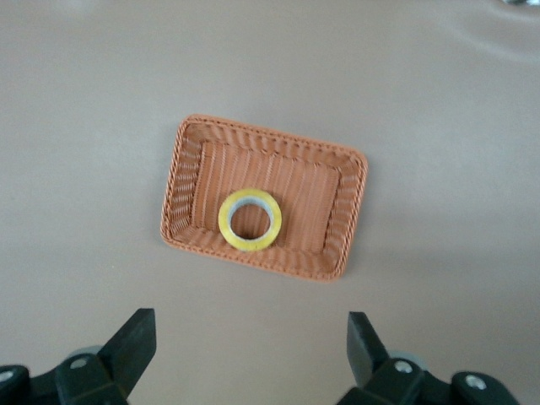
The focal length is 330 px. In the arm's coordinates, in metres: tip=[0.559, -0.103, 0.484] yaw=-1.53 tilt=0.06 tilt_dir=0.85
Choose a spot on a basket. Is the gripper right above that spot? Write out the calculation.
Basket: at (222, 156)
Going straight down, the gripper lands at: (276, 233)
Error right in the picture ≈ -0.094 m
Error up in the picture ≈ 0.132 m
Picture right, in the arm's axes = (cos(yaw), sin(yaw)) = (cos(-1.53), sin(-1.53)) = (0.041, -0.999)
Picture up, in the arm's axes = (-sin(yaw), cos(yaw)) = (0.999, 0.041)
Move = error right × picture right + error up × picture up = -0.094 × (0.041, -0.999) + 0.132 × (0.999, 0.041) = (0.128, 0.099) m
Target = tip + move = (0.559, -0.103) + (0.128, 0.099) = (0.687, -0.004) m
Distance to move = √(0.128² + 0.099²) = 0.162 m
Lined up (within 0.02 m)? 0.162 ≥ 0.02, so no
